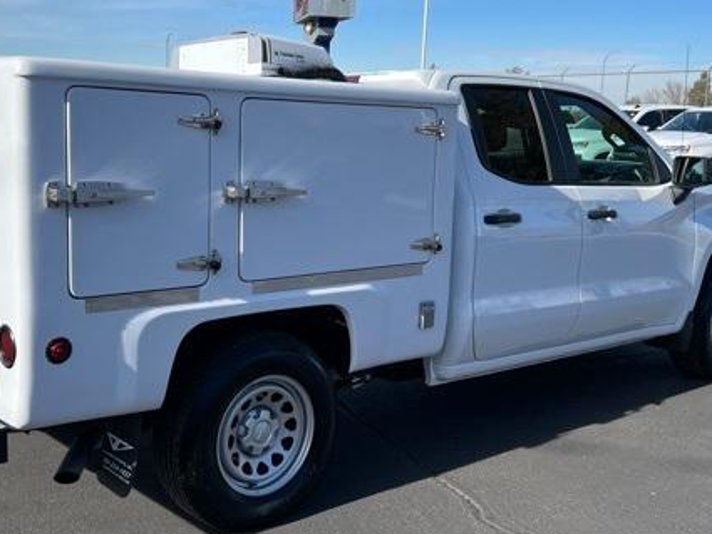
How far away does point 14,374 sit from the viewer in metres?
3.20

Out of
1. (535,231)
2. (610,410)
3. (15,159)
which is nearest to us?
(15,159)

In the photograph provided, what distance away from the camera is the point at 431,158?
4317 mm

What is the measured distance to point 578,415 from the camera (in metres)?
5.79

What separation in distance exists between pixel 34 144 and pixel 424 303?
2.02 meters

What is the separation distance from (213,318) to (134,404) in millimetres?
436

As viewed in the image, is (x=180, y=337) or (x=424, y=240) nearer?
(x=180, y=337)

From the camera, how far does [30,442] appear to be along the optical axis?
15.9 feet

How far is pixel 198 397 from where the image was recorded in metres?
3.62

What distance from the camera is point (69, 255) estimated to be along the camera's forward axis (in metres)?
3.18

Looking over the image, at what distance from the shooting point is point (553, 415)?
18.9 ft

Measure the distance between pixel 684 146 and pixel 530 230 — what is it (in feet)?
48.1

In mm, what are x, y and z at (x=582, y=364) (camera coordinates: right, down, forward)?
(1679, 722, 7101)

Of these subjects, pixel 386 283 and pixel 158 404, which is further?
pixel 386 283

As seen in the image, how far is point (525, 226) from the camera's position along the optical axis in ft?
16.1

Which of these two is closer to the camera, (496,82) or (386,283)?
(386,283)

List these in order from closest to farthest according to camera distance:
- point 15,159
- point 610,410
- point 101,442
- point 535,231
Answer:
point 15,159
point 101,442
point 535,231
point 610,410

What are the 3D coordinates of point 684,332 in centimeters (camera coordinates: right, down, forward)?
(216, 43, 631)

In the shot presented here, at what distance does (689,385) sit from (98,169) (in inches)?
187

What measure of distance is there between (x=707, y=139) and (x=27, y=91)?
57.8 ft

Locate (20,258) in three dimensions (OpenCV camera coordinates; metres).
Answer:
(-1.14, -0.03, 3.12)

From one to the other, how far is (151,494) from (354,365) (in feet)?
3.67

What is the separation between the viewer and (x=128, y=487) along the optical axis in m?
3.67
